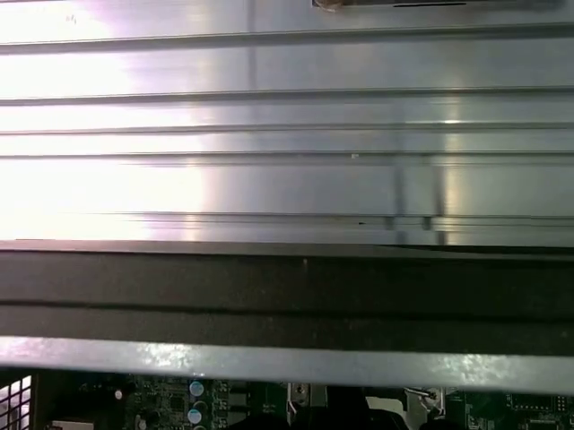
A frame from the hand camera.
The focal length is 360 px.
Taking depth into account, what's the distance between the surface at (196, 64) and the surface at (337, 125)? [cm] 8.8 centimetres.
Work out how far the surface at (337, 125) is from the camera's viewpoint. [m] 0.196 metres.
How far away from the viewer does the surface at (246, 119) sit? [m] 0.198 metres.
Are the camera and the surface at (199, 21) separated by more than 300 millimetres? No.
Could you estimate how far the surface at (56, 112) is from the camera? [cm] 20.3 centimetres.
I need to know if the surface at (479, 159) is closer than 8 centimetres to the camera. No.
